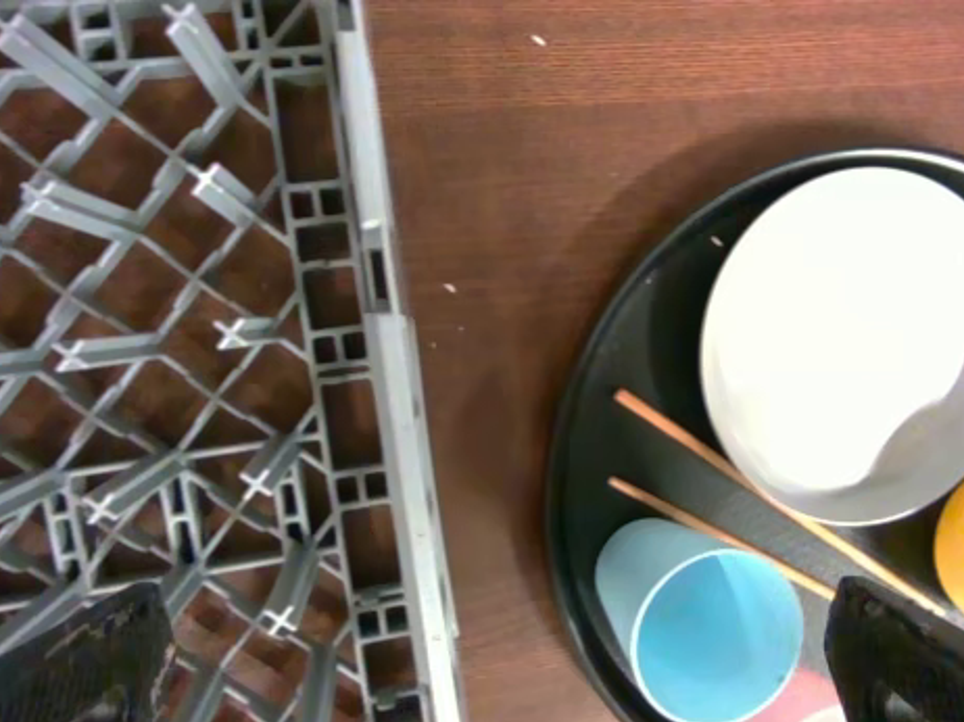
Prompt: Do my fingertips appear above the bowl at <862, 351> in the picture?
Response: No

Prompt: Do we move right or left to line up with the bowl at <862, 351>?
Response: Right

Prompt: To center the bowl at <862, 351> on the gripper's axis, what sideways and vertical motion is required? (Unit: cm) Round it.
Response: Right: 20 cm; down: 8 cm

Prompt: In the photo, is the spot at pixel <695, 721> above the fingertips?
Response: No

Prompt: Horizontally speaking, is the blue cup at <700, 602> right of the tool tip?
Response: Yes

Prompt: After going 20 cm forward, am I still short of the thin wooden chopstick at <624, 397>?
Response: Yes

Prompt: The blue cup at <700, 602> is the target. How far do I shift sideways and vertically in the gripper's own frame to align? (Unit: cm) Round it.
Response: Right: 9 cm; down: 17 cm

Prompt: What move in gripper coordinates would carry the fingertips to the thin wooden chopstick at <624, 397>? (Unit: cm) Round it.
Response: Right: 6 cm; down: 9 cm; forward: 24 cm

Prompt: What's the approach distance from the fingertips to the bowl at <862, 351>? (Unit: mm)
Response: 269 mm

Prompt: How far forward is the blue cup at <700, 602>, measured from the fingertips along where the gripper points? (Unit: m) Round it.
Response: 0.17 m

